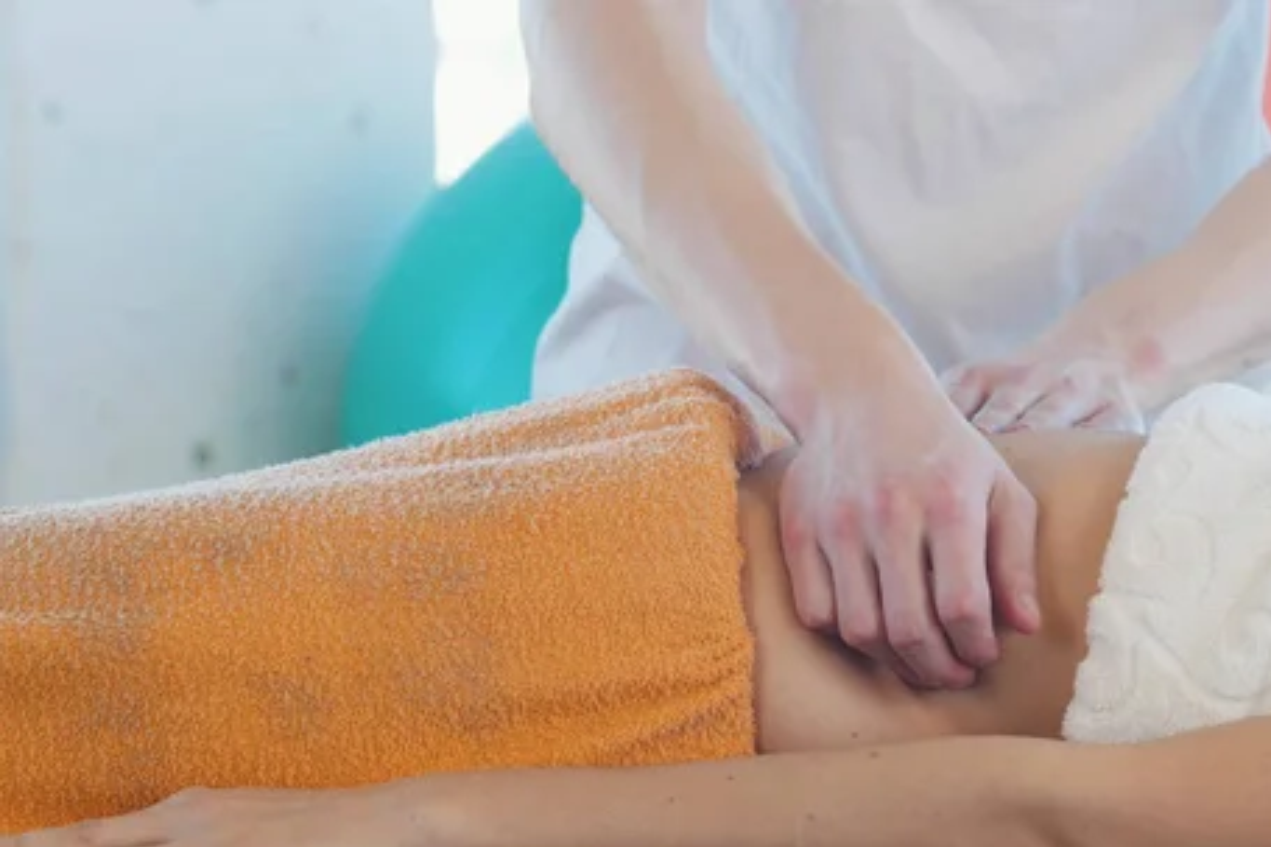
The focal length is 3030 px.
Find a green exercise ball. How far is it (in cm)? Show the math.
Position in the image: (465, 297)
Edges: (361, 443), (548, 155)
Size in pixels = √((548 − 361)² + (443 − 155)²) = 343 px
True size ≈ 23.5 cm
Depth = focal length × true size / size in pixels = 3030 × 23.5 / 343 = 207.6 cm
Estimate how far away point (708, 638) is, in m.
1.138
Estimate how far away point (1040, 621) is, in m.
1.170
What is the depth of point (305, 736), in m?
1.127
